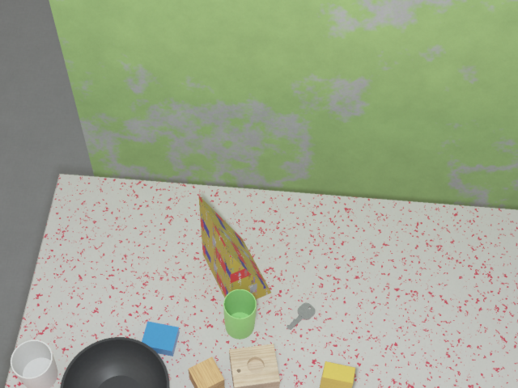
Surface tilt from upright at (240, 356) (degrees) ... 90
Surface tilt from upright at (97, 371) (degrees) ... 56
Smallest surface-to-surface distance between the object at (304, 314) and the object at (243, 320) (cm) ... 4.5
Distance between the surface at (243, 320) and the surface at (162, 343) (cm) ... 11.9
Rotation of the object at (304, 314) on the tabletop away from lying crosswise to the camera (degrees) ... 44
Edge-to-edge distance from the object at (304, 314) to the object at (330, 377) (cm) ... 8.1
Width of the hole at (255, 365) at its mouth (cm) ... 2.3
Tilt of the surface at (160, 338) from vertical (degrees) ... 90
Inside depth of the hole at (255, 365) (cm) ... 0.9
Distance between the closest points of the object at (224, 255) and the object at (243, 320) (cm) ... 0.5
